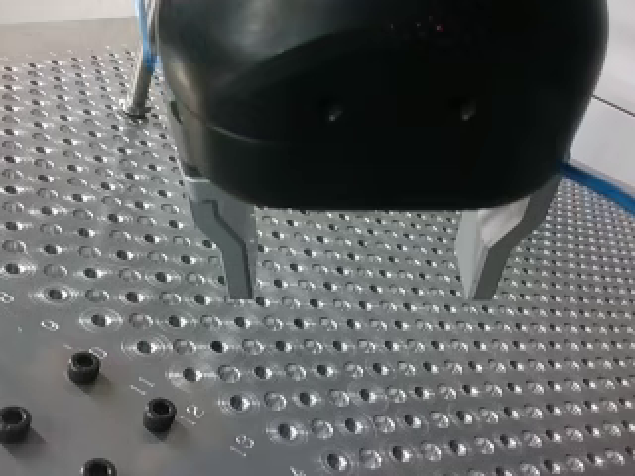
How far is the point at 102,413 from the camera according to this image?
19.0cm

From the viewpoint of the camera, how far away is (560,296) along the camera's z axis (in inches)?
15.43

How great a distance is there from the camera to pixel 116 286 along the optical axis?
24.2 centimetres

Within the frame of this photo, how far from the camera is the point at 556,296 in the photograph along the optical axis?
15.39 inches

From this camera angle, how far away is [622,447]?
10.93 inches

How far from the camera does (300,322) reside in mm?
269

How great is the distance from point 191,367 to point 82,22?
15.04 inches

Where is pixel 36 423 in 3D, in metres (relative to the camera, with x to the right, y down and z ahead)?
(-0.083, 0.055, 0.178)

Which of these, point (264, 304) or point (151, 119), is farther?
point (151, 119)

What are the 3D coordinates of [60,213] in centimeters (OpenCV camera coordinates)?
(-11.4, -1.1, 27.0)

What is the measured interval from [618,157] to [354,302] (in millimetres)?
1019

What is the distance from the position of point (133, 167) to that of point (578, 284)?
1.000 feet

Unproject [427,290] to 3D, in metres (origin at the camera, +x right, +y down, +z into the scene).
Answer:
(0.061, 0.029, 0.334)

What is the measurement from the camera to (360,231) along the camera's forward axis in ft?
1.20

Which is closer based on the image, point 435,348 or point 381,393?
point 381,393

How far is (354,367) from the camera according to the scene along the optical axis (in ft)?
0.84

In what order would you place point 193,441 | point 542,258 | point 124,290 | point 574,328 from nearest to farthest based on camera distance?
point 193,441 < point 124,290 < point 574,328 < point 542,258

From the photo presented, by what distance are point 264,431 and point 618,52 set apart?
4.494 ft

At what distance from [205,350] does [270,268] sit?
0.08m

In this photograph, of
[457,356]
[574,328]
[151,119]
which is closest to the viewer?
[457,356]

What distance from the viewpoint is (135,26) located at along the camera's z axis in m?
0.54

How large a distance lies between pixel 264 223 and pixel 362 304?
7.3 centimetres

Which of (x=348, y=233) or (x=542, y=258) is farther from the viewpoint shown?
(x=542, y=258)
